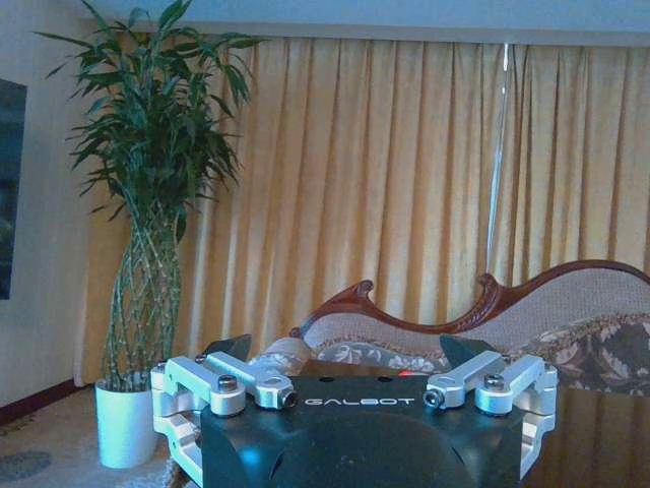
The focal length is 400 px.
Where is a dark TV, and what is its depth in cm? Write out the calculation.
Pixel: (12, 92)
Edge pixels: (13, 82), (13, 260)
Span in pixels = 260 - 82 = 178 px
Physical span ≈ 76.9 cm
Distance = focal length · physical span / span in pixels = 400 · 76.9 / 178 = 172.8 cm
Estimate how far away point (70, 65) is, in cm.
222.0
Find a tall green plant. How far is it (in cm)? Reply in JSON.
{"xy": [154, 134], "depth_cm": 173.9}
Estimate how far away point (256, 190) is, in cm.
249.4
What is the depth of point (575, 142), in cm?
235.3
